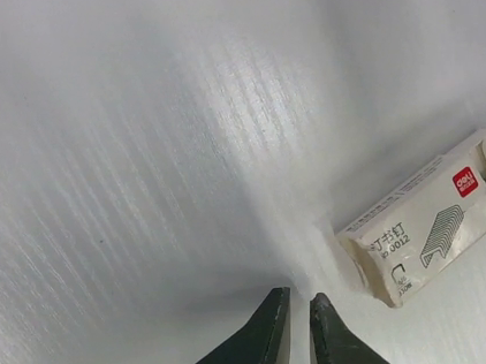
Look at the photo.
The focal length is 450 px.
* **end effector approach distance the small white cardboard staple box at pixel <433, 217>:** 2.3 cm.
* **the small white cardboard staple box left-right offset from the fingertips:** Right: 4.5 cm.
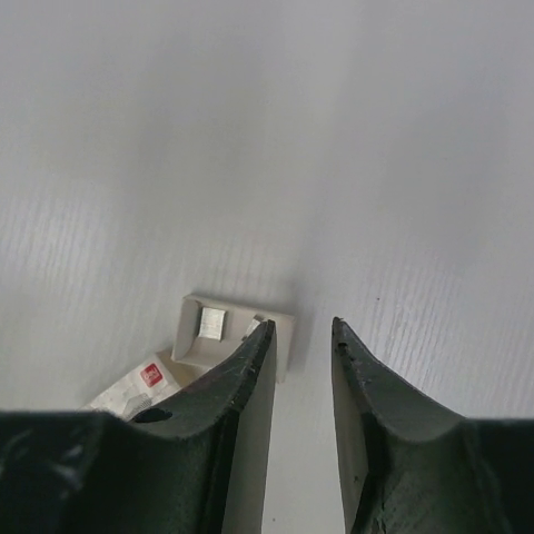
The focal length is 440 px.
* **end effector approach distance the small white cardboard staple box at pixel <215, 327>:** 3.3 cm.
* **the small white cardboard staple box at pixel <215, 327> left-right offset from the fingertips:** Left: 4.4 cm.
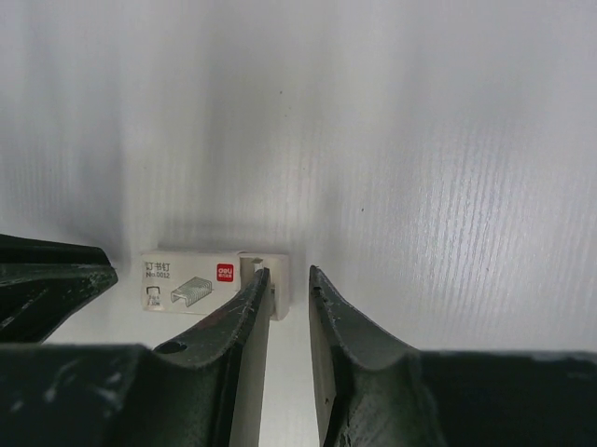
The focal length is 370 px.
* **end effector approach distance the small white cardboard staple box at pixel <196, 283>:** 1.2 cm.
* **the small white cardboard staple box left-right offset from the fingertips:** Left: 4.5 cm.
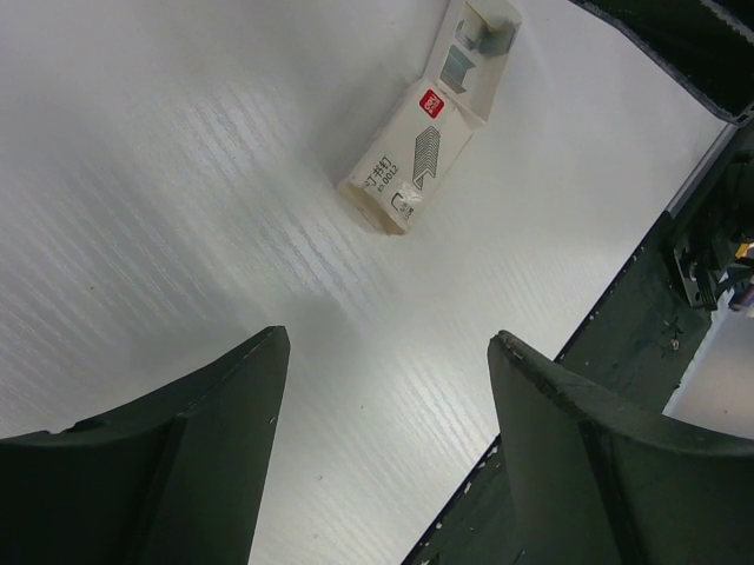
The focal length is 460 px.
* **end effector approach distance the small white cardboard staple box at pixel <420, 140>:** 6.7 cm.
* **the small white cardboard staple box left-right offset from the fingertips:** Right: 1.2 cm.
